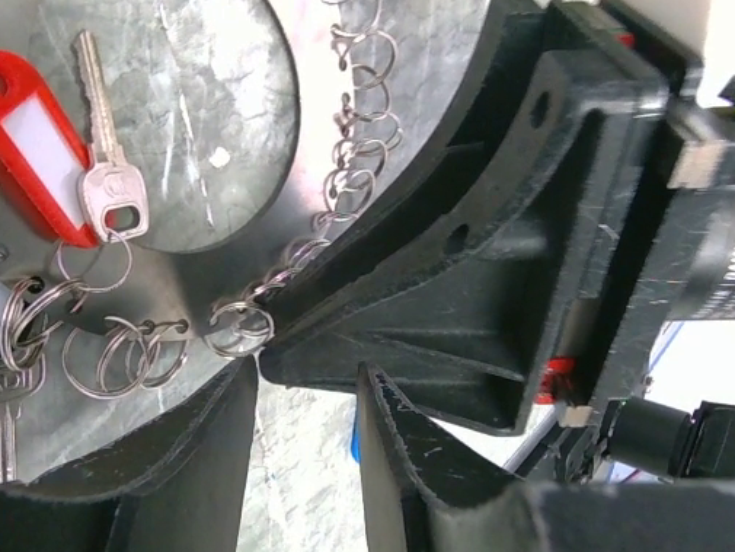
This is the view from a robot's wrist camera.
Query: Depth of point <517, 209> from the viewer? [inches]
Result: Around 4.7 inches
Query: How much farther than point <619, 175> is point <173, 117> from the camera? [inches]
Result: Around 2.0 inches
Query: Point <709, 375> vs point <163, 194>, which is nearer the lens?
Result: Point <163, 194>
Query: hey which is further back, point <226, 239> or point <565, 262>
Result: Point <226, 239>
